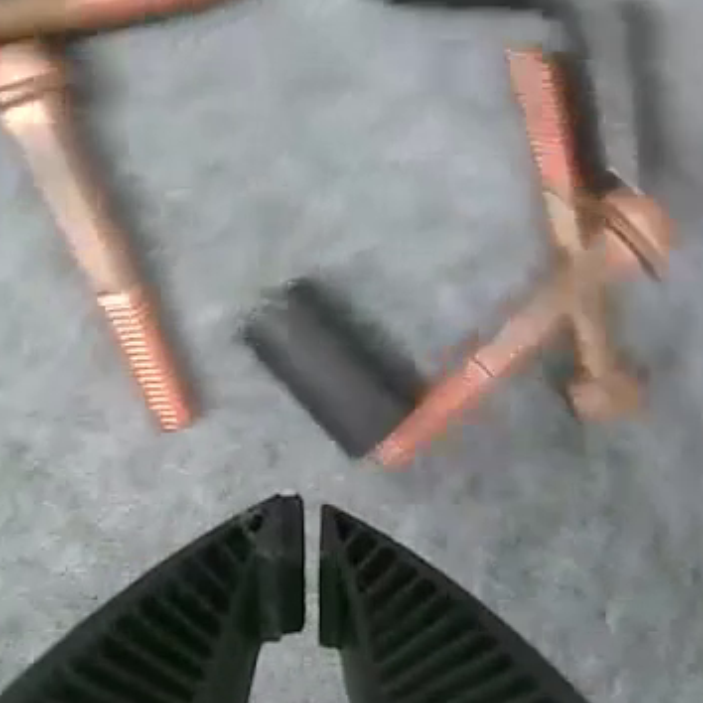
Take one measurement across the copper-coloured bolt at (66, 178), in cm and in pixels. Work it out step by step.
Actual size ≈ 7.5 cm
Edge pixels: (1, 47), (188, 422)
Size in the image = √((188 − 1)² + (422 − 47)²) = 419 px
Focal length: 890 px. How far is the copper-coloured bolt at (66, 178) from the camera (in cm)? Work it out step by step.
Depth = focal length × actual size ÷ size in the image = 890 × 7.5 ÷ 419 = 15.9 cm
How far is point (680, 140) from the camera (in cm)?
19.7
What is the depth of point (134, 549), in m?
0.19
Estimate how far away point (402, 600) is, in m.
0.11
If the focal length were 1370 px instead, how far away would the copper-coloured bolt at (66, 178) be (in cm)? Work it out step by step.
Depth = focal length × actual size ÷ size in the image = 1370 × 7.5 ÷ 419 = 24.5 cm
